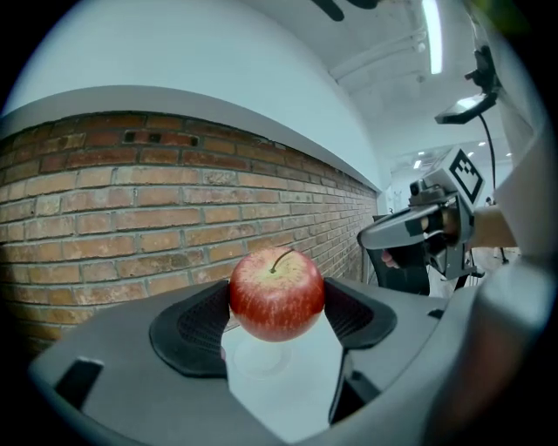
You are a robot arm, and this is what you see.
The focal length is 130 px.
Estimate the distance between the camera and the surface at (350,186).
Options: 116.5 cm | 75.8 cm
116.5 cm

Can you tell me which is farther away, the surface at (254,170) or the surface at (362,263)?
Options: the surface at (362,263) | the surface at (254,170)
the surface at (362,263)

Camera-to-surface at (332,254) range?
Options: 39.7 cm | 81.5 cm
81.5 cm

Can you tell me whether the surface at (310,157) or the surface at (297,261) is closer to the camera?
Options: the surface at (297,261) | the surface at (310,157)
the surface at (297,261)

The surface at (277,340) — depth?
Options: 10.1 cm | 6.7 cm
6.7 cm

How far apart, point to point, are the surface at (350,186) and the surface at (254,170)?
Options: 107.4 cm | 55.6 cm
107.4 cm

